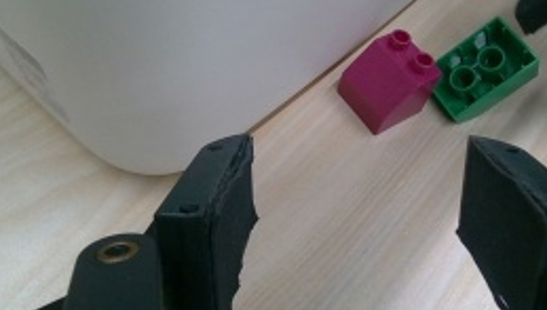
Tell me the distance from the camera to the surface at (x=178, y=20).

roughly 12.6 centimetres

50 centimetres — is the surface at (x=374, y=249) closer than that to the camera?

yes

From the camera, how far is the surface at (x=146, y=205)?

roughly 18.8 centimetres

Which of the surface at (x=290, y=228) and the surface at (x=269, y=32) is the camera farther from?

the surface at (x=290, y=228)

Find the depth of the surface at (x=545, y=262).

roughly 7.0 centimetres

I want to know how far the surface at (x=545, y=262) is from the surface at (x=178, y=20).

roughly 10.4 centimetres

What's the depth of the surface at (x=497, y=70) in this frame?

roughly 21.7 centimetres

